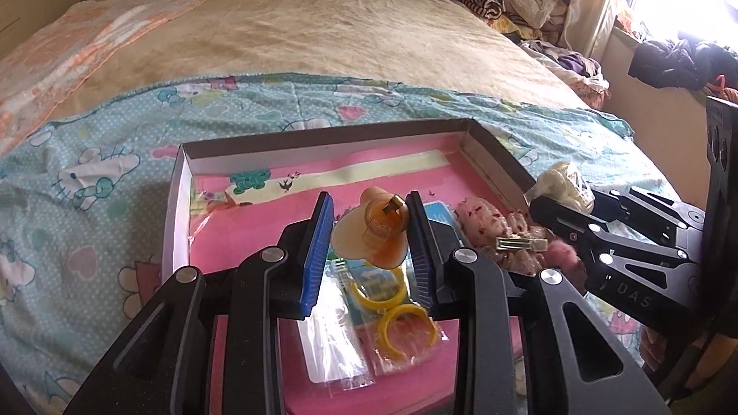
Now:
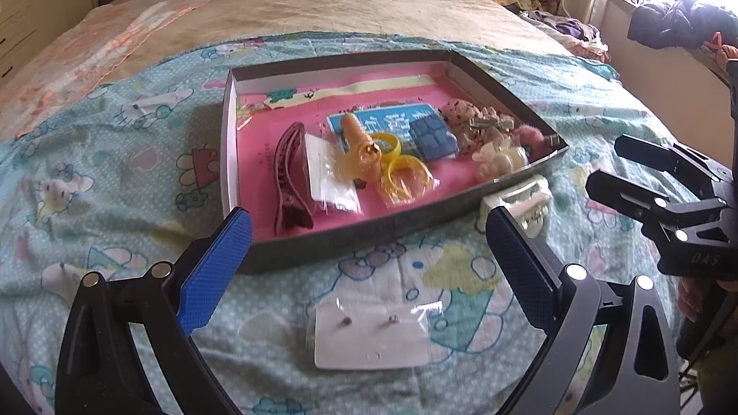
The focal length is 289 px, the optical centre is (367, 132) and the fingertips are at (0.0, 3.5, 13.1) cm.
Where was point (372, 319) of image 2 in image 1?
out of view
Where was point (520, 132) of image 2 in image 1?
[551, 249]
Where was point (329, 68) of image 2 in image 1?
[314, 145]
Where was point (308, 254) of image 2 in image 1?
out of view
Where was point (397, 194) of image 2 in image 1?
[390, 358]
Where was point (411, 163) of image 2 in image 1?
[415, 311]
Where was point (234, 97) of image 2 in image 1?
[187, 182]
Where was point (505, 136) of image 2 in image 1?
[536, 260]
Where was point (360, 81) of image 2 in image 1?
[354, 162]
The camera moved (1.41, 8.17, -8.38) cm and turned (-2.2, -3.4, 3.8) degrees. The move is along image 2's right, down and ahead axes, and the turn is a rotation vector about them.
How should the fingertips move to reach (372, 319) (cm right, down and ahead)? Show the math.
Match in image 1: out of view, so can't triangulate
Estimated depth ≈ 13.8 cm
Right of the camera ≈ 0.3 cm
Down from the camera ≈ 10.6 cm
From the fingertips = (right, down, depth) - fingertips = (0.3, 10.6, 13.8) - (0.0, 3.5, 13.1) = (0.3, 7.1, 0.7) cm
If I closed now, would that point be between the fingertips? no
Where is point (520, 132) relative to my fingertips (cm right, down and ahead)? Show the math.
Match in image 1: (551, 249)
Lens distortion: too large to triangulate
Estimated depth ≈ 25.7 cm
Right of the camera ≈ 15.1 cm
Down from the camera ≈ 0.0 cm
From the fingertips = (right, down, depth) - fingertips = (15.1, 0.0, 25.7) - (0.0, 3.5, 13.1) = (15.1, -3.5, 12.6) cm
If I closed now, would that point be between the fingertips? no
